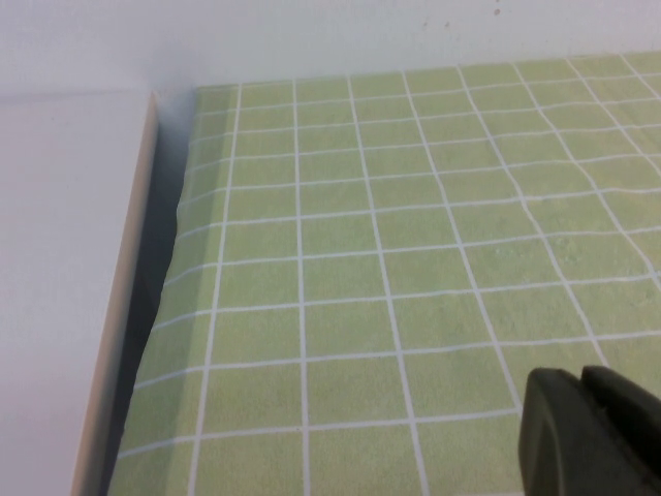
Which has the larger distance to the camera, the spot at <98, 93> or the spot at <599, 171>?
the spot at <98, 93>
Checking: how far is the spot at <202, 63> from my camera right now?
about 59.8 centimeters
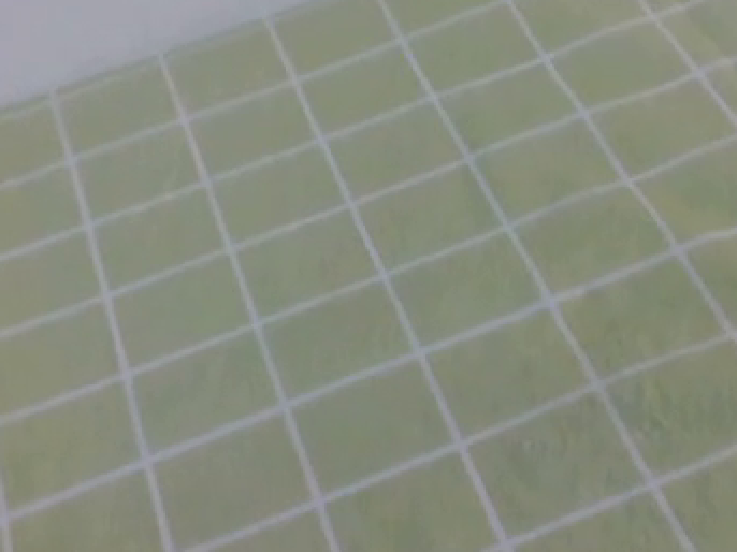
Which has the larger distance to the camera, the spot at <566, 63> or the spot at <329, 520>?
the spot at <566, 63>
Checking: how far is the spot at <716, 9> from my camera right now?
about 57.7 centimeters
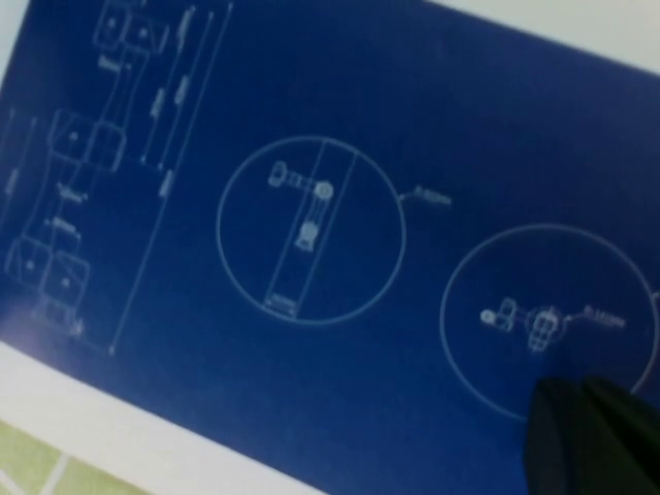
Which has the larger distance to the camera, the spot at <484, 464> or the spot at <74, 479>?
the spot at <74, 479>
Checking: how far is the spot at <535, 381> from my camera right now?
about 12.6 centimeters
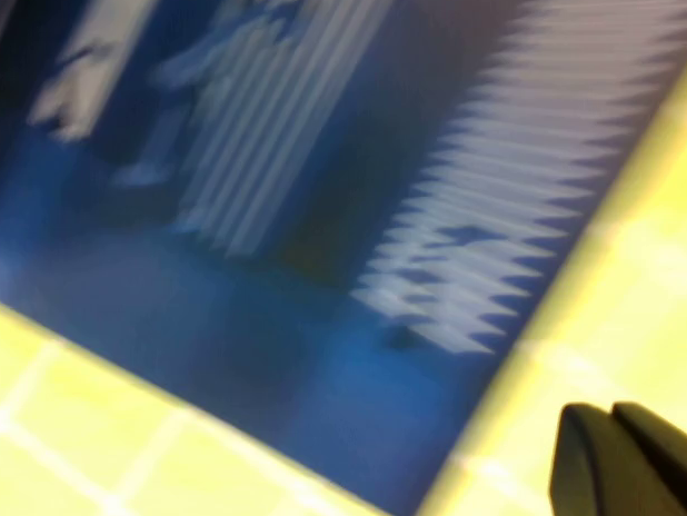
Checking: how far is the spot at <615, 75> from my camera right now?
about 21.6 centimeters
